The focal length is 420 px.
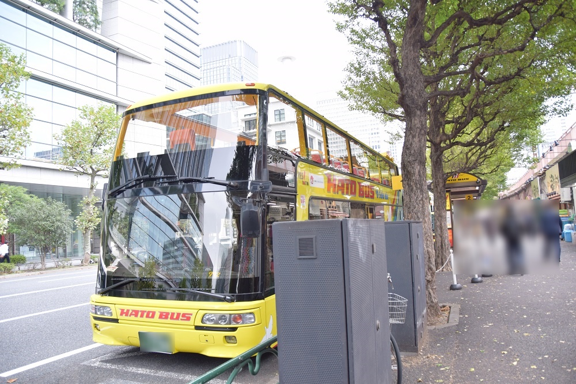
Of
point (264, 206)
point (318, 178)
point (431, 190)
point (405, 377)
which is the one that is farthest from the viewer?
point (431, 190)

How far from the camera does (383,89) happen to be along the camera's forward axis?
1561cm

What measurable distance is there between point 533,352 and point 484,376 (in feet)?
3.80

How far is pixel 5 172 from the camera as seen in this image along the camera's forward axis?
2789 centimetres

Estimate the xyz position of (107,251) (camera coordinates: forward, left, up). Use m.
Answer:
(5.90, 2.51, -0.82)

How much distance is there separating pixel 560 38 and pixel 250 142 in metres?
9.12

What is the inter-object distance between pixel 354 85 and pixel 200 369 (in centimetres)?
1314

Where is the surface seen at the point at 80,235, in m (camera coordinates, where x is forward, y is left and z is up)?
(35.41, 17.29, -3.63)

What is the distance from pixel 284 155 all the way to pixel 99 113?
75.0ft

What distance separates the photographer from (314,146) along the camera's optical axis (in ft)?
25.9

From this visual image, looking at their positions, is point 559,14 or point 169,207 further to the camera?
point 559,14

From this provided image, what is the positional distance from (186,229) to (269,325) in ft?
5.28

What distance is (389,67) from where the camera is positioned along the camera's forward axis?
48.4 feet

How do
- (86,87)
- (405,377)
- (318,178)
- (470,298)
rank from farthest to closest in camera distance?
(86,87), (470,298), (318,178), (405,377)

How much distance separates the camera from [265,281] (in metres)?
5.32

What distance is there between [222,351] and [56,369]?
95.7 inches

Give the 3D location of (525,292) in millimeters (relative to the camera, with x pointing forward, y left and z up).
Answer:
(9578, -5366, -2257)

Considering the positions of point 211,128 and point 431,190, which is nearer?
point 211,128

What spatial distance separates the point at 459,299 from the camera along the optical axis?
9.24 m

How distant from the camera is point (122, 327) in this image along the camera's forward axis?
5488 millimetres

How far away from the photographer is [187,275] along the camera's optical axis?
530 centimetres

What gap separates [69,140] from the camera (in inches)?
981

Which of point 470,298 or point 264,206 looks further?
point 470,298
